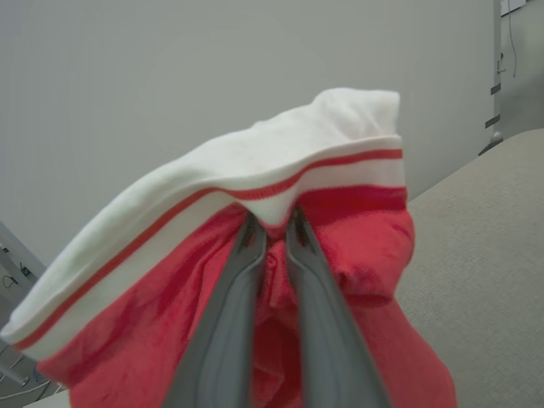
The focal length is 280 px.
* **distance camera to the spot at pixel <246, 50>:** 0.50 m.
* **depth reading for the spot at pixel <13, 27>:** 0.37 m.
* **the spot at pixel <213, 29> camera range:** 0.47 m.
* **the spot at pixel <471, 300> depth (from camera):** 0.33 m.
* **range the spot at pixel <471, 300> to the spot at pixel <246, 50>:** 0.52 m.
